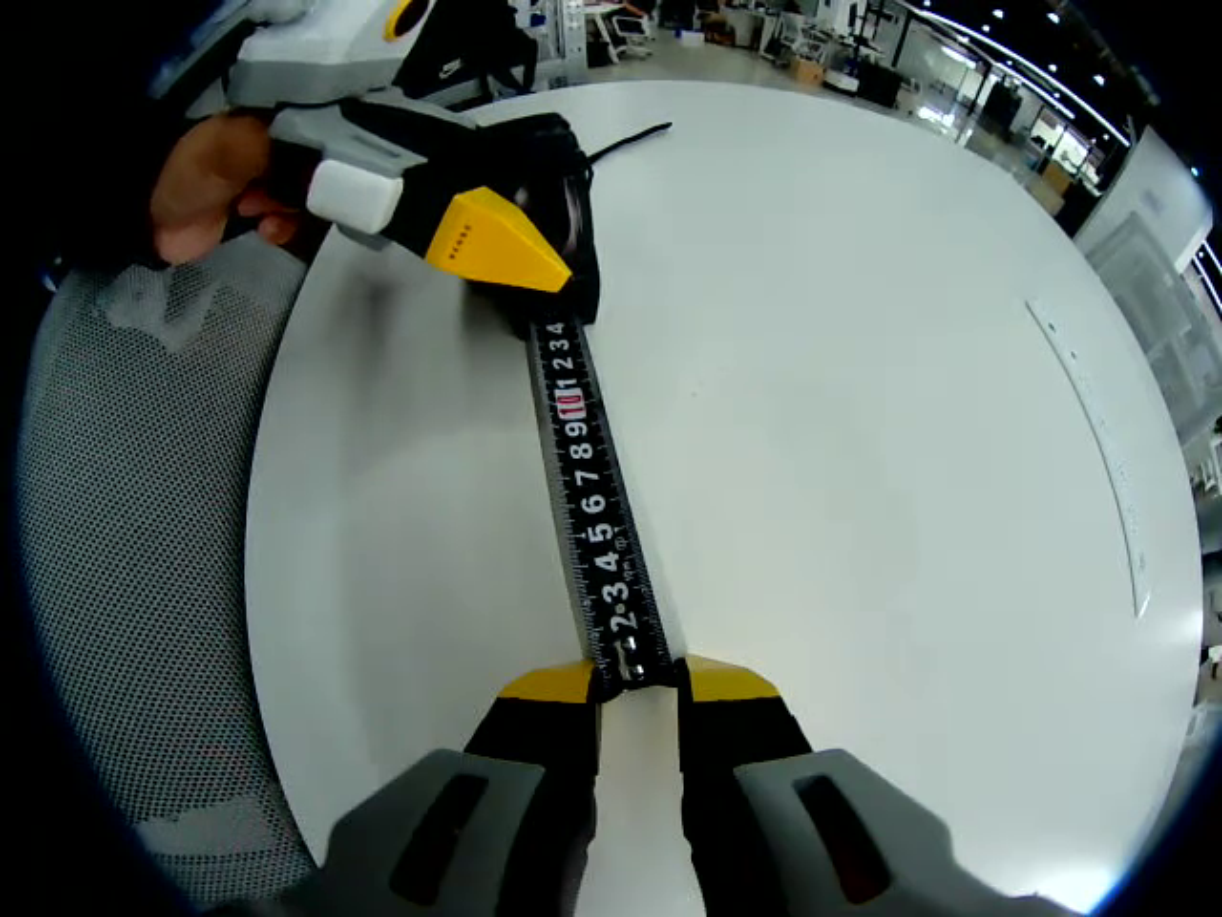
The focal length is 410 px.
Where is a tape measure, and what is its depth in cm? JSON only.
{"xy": [600, 545], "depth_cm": 12.5}
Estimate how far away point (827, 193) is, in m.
0.232
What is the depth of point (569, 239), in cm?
13.2
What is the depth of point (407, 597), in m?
0.134
